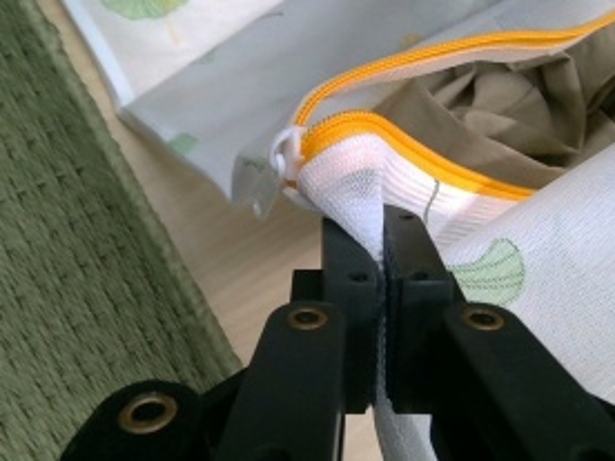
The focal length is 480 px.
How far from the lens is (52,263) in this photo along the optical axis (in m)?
0.259

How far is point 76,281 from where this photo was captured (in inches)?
10.17

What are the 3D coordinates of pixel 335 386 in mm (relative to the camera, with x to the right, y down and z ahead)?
(4, 20, 61)

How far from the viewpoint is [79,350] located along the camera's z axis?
250 millimetres

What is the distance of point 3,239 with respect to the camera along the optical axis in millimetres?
257

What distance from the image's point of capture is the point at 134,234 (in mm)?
270

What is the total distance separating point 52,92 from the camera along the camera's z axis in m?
0.283

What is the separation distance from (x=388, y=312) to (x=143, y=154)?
0.762 feet

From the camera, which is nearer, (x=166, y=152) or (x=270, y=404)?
(x=270, y=404)

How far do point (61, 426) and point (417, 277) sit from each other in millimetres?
226

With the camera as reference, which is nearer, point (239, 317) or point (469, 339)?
point (469, 339)

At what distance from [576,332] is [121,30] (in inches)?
11.73

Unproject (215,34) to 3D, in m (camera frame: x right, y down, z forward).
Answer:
(-0.059, -0.126, 0.316)

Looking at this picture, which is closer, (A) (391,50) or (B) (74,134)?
(B) (74,134)

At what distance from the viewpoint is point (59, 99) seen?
283 millimetres

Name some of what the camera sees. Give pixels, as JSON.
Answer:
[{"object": "brown garment", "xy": [533, 105]}]

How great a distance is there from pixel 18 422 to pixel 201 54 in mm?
228

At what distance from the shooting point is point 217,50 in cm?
31.3
